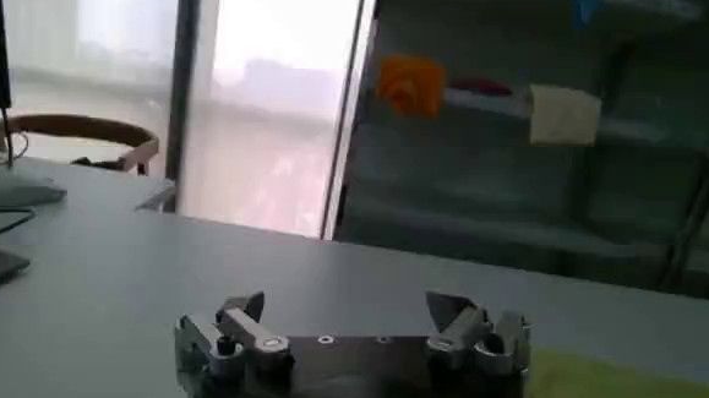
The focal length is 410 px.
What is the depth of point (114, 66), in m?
1.72
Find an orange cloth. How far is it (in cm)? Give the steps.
Location: (410, 87)
Endpoints: (378, 81), (442, 90)
Apparent size = sqrt((442 - 378)^2 + (90 - 81)^2) = 65 px
Physical size ≈ 18.0 cm
Depth = focal length * physical size / apparent size = 410 * 18.0 / 65 = 113.5 cm
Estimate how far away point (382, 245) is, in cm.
161.1
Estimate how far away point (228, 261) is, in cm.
50.8
